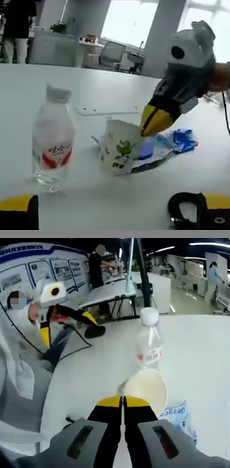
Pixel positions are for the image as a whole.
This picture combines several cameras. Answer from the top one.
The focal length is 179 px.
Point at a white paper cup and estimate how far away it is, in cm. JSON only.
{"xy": [117, 147], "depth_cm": 26.4}
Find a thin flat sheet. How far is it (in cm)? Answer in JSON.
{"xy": [108, 110], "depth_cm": 63.8}
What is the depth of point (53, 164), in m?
0.231
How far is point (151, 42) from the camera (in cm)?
318.7
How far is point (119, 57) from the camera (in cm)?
315.8
